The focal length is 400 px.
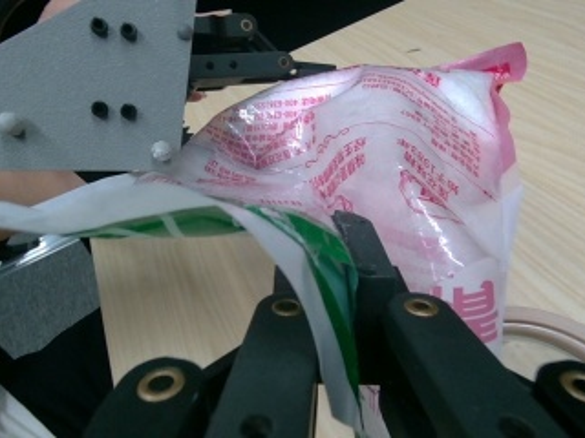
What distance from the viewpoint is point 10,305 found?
117.5cm

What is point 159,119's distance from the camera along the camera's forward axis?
109 millimetres

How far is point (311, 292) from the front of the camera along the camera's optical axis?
0.073 metres

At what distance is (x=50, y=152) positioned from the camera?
10.0 centimetres

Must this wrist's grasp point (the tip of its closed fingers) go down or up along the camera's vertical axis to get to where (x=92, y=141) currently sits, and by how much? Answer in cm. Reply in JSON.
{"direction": "up", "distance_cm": 2.7}

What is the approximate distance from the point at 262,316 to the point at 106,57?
0.078 meters

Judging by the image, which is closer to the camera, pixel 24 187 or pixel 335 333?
pixel 335 333

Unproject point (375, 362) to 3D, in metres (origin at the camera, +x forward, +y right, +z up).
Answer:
(0.078, 0.017, -0.028)

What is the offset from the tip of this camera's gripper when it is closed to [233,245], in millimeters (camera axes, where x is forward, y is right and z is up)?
(198, -56, -14)

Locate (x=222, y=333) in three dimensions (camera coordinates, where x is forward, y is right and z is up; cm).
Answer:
(26.4, -4.6, -7.6)

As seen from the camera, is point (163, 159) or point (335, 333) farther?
point (163, 159)

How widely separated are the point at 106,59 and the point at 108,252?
267 millimetres

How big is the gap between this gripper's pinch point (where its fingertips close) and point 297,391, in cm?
6.2

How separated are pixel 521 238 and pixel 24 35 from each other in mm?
276

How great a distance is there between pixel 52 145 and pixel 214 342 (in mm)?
189

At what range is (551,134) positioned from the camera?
312 mm

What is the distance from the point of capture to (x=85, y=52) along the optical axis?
9.9 centimetres

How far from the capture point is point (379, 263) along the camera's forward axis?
82mm

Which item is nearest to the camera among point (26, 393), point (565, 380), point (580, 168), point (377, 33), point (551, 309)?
point (565, 380)

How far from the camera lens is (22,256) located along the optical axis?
130.2 centimetres

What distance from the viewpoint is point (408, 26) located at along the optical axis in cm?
46.8

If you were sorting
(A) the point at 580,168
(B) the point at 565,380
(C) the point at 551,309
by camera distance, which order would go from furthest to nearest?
(A) the point at 580,168 > (C) the point at 551,309 > (B) the point at 565,380

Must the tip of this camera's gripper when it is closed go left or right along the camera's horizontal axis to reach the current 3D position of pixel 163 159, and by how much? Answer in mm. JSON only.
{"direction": "left", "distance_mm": 46}

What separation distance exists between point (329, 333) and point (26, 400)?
0.372 metres

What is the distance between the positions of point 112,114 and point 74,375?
1.090 feet

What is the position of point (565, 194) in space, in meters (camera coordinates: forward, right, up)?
(0.273, 0.191, 0.017)

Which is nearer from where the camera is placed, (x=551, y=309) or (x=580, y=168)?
(x=551, y=309)
